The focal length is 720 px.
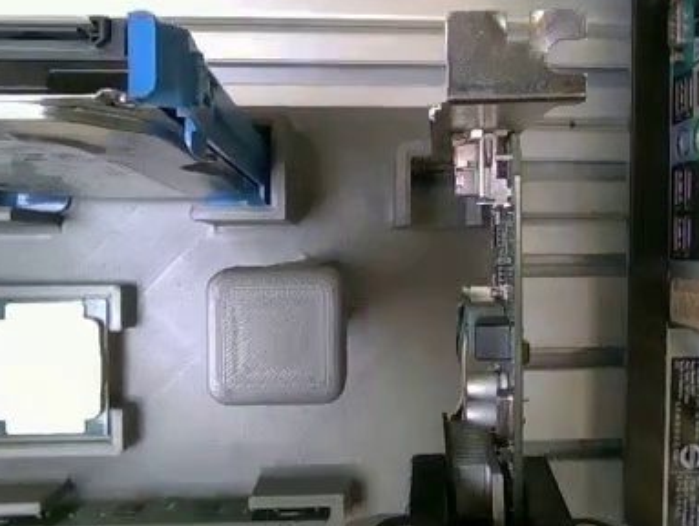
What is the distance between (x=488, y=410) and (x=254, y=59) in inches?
8.04

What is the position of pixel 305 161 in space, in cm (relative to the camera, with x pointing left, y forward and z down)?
(1.7, 29.4, -4.1)

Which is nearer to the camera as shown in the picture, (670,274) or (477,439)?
(477,439)

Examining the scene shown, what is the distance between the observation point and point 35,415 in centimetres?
28.2

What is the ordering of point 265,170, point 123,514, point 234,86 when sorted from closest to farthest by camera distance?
point 265,170 < point 123,514 < point 234,86

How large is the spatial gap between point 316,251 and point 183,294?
2.18 inches

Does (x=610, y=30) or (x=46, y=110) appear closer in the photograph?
(x=46, y=110)

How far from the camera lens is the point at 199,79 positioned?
152mm

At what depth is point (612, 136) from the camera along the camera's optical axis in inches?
11.59

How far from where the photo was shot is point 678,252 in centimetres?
26.8

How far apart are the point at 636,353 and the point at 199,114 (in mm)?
200

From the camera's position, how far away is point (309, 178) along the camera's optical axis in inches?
11.56

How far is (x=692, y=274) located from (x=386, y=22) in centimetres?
15.9

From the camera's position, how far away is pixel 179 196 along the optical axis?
27.8 cm

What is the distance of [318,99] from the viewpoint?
299 millimetres

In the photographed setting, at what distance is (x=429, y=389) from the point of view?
0.293m

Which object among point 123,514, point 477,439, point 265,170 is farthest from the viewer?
point 123,514

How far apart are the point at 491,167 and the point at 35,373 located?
0.692ft

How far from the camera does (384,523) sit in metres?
0.114

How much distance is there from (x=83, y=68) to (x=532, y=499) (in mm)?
118

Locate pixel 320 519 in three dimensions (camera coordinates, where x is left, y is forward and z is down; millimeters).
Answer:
(11, 272, 96)

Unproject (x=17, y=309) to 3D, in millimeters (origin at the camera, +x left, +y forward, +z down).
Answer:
(124, 283, 17)
